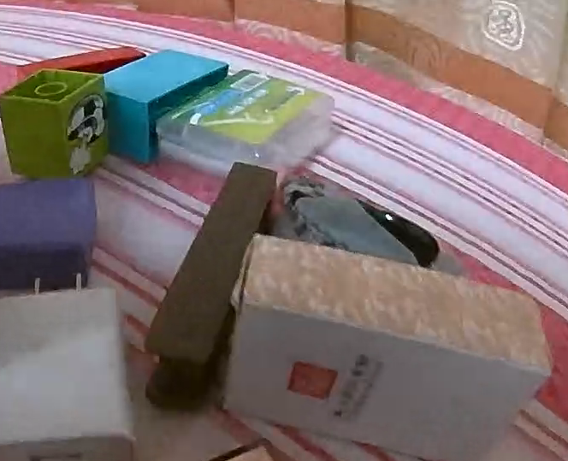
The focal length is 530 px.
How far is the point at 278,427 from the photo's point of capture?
0.13m

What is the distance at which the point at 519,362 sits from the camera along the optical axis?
0.11 meters

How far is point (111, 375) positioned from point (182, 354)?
0.057ft

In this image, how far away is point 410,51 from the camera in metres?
0.37

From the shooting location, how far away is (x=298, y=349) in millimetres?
116

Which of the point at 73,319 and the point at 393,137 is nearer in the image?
the point at 73,319

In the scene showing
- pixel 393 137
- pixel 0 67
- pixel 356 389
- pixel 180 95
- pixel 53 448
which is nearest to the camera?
pixel 53 448

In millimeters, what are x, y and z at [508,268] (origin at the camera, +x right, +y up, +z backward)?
(97, -11, -213)

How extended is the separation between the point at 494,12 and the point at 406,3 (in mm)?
68

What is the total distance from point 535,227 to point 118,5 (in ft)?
1.29

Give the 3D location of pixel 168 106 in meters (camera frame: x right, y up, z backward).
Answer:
(-0.047, 0.055, -0.220)

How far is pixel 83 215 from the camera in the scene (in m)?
0.16

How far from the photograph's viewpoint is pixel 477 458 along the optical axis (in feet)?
0.43

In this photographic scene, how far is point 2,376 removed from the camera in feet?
0.35

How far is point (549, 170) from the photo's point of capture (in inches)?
12.04

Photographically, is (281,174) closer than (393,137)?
Yes

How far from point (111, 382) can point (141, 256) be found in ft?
0.23

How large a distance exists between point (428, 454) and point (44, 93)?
7.22 inches

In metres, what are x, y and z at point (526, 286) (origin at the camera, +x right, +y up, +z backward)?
(0.104, -0.017, -0.207)

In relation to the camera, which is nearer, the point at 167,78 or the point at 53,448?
the point at 53,448

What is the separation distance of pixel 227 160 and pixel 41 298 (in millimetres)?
102

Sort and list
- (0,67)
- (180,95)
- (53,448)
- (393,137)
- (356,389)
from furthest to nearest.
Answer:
(0,67), (393,137), (180,95), (356,389), (53,448)

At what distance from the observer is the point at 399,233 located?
0.15m
